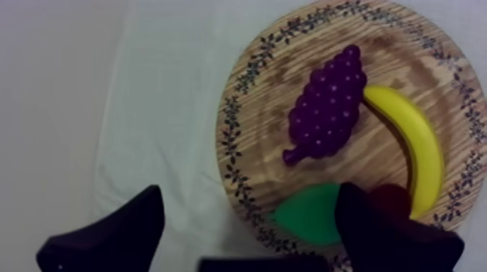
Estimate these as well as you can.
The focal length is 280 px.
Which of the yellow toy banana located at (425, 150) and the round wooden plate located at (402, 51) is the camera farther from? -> the round wooden plate
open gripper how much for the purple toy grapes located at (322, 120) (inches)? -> ~2.4 inches
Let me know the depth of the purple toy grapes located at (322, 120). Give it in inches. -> ~10.2 inches
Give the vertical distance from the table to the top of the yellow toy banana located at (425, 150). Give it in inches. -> ~1.6 inches
